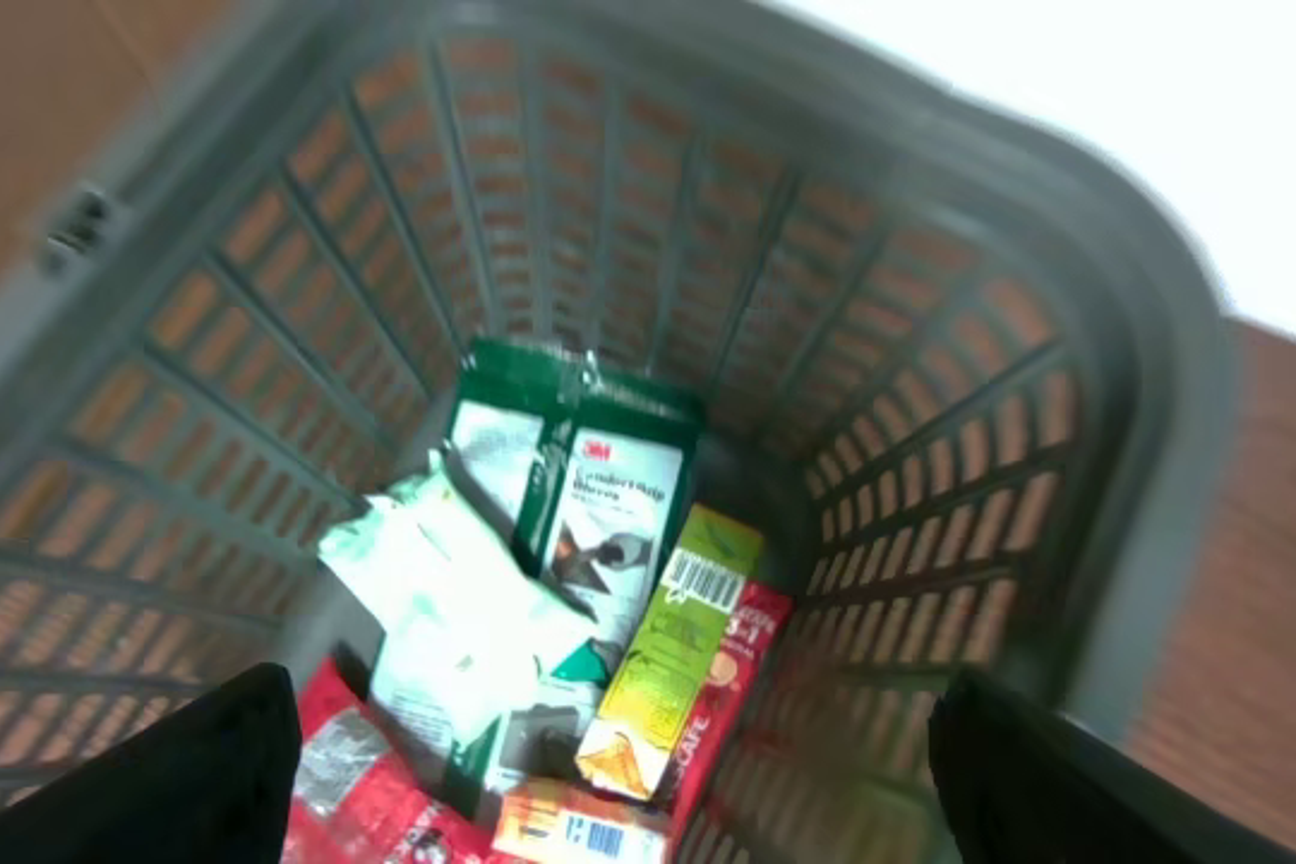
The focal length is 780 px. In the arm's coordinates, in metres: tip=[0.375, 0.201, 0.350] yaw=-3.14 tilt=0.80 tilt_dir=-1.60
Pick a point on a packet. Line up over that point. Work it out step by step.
Packet: pixel (630, 745)
Spot straight below the gripper: (585, 712)
Gap right in the picture ≈ 0.020 m
Gap up in the picture ≈ -0.014 m
Picture right, in the arm's axes = (cos(yaw), sin(yaw)) = (cos(-3.14), sin(-3.14)) = (-1.000, -0.002)
Picture up, in the arm's axes = (-sin(yaw), cos(yaw)) = (0.002, -1.000)
Move = gap right · picture right + gap up · picture up = 0.020 · (-1.000, -0.002) + (-0.014) · (0.002, -1.000) = (-0.020, 0.014) m
Target = tip + move = (0.375, 0.201) + (-0.020, 0.014) = (0.355, 0.215) m
Distance to move = √((-0.020)² + 0.014²) = 0.024 m
Lined up before the move (within 0.02 m)? 0.024 ≥ 0.02, so no
